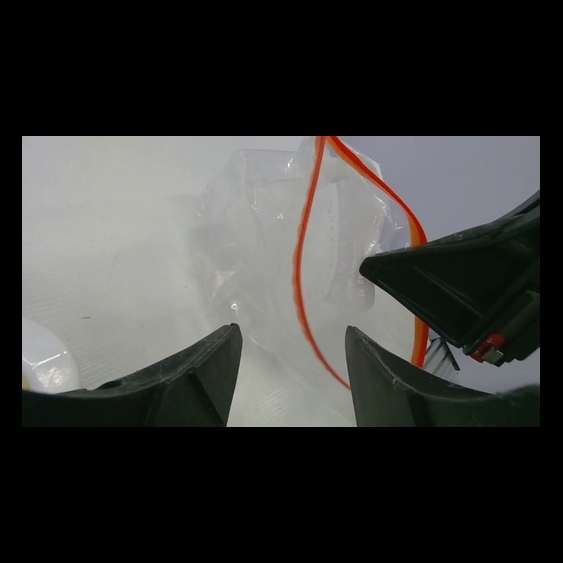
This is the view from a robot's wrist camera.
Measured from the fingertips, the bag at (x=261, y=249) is 33 cm away.
